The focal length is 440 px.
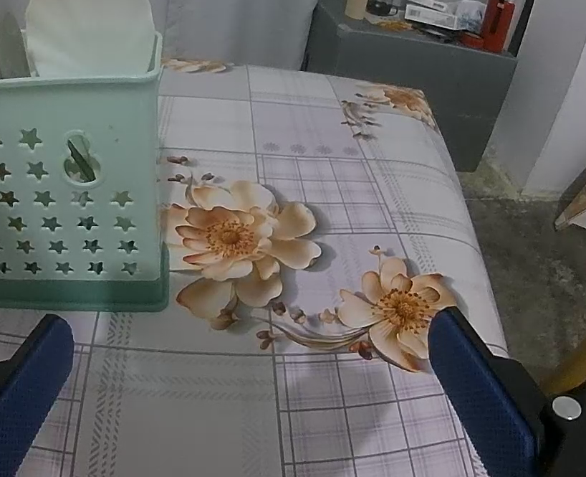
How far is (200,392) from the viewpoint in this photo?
8.50 inches

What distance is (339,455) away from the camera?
203 mm

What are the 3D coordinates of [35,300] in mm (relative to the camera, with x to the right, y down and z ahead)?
(-148, 40, 224)

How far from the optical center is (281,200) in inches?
13.28

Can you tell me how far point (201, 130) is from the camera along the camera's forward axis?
0.390 meters

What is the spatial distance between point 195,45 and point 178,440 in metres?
1.146

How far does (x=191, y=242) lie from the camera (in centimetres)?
29.1

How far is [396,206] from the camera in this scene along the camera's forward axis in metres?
0.354

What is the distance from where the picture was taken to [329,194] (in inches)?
13.83

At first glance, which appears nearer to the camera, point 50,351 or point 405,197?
point 50,351

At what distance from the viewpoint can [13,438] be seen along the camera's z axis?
0.206 ft

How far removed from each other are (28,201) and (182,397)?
0.123 meters

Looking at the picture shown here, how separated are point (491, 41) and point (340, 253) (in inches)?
41.80

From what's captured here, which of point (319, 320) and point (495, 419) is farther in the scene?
point (319, 320)

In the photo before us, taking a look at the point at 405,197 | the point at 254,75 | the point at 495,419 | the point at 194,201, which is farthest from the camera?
the point at 254,75

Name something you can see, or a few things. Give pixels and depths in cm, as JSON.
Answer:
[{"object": "mint-green utensil holder", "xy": [1, 194], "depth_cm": 17.1}, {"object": "grey cabinet", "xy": [410, 66], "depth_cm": 102.8}]

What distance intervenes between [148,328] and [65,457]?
8.9 centimetres

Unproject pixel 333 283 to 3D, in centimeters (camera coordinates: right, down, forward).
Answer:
(2.6, 2.9, 28.5)
